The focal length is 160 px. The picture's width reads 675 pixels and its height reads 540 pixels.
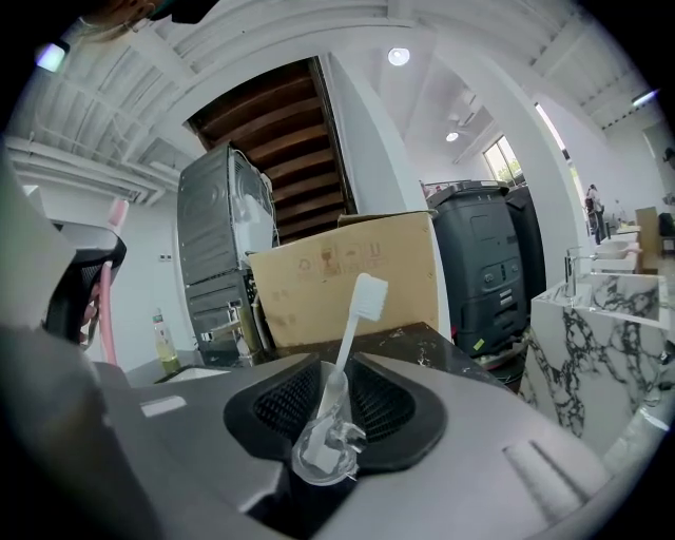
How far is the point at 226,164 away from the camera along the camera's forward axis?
0.720 meters

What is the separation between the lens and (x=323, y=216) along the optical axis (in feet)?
7.669

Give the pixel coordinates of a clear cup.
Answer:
[325, 447]

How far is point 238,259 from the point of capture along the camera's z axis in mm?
747

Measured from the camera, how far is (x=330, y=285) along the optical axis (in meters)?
0.412

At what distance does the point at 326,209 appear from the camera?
2.231m

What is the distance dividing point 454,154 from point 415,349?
13.256 feet

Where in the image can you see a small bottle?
(166, 343)

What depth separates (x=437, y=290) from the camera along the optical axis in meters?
0.410

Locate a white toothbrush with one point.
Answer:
[354,316]

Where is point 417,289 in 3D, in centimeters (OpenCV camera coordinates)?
(21.6, 4.6, 40.5)

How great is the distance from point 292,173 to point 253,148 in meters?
0.535

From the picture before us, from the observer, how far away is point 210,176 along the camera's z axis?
731 millimetres

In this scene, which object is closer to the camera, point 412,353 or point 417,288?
point 412,353

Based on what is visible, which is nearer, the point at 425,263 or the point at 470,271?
the point at 425,263

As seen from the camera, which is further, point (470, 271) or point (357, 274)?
point (470, 271)

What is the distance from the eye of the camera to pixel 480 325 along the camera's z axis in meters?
0.632

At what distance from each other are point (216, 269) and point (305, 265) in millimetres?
664

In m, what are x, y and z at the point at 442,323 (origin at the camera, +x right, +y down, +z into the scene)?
(0.420, 0.203, 0.556)

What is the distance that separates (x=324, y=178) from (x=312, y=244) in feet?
5.888

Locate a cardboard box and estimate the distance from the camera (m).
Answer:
[347, 275], 0.404 m
